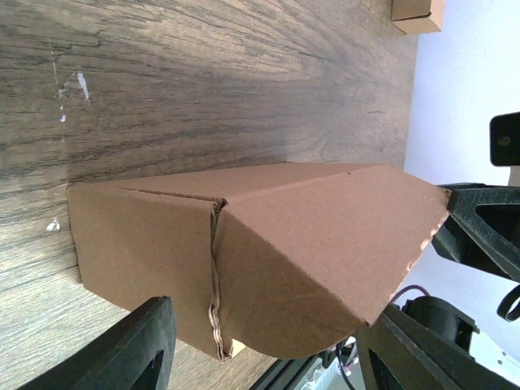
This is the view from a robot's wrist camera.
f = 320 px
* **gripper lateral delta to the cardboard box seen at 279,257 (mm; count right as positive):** +3
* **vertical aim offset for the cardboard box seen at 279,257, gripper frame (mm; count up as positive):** +23
